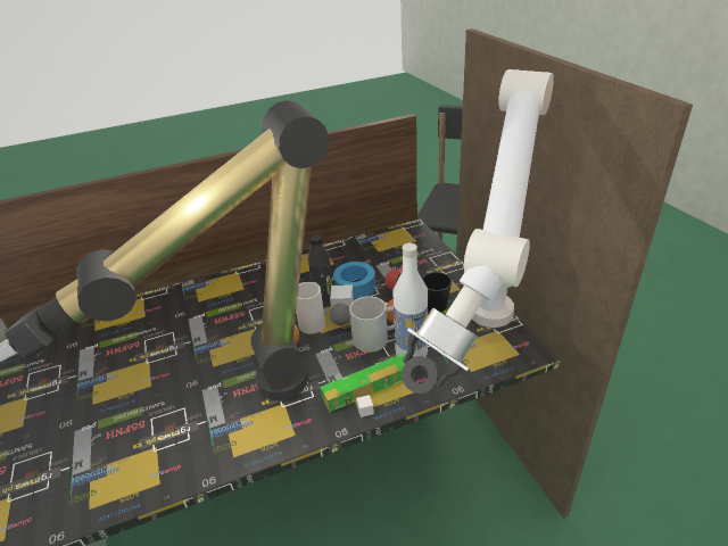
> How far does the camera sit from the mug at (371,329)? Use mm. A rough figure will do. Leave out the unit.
1237
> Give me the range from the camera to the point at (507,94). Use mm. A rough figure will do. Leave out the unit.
1105
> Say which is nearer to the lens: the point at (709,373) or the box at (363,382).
box at (363,382)
